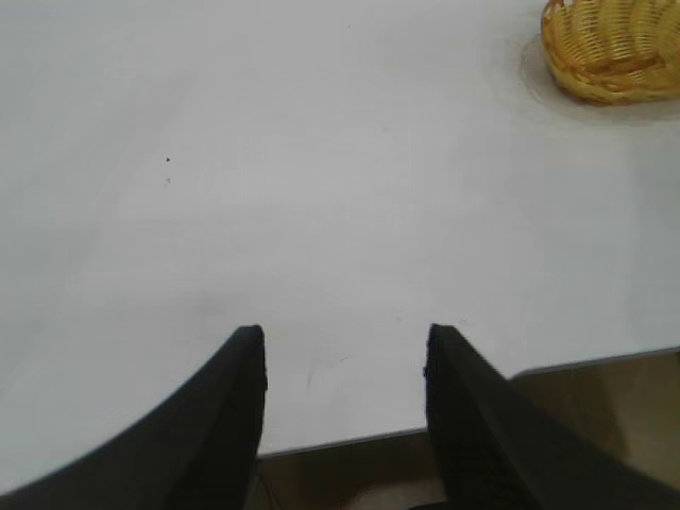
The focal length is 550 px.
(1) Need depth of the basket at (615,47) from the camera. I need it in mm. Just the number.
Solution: 471
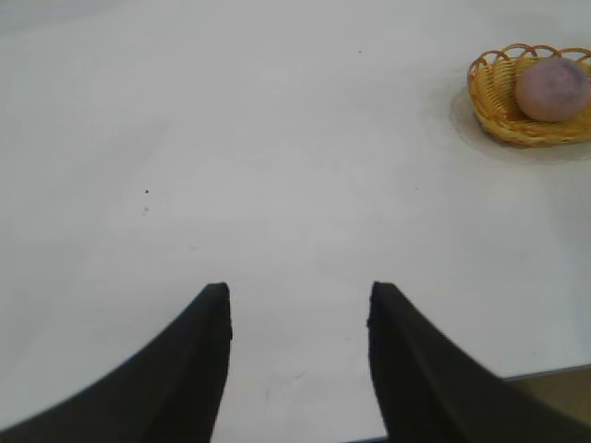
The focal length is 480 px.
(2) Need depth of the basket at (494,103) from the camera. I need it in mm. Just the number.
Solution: 466
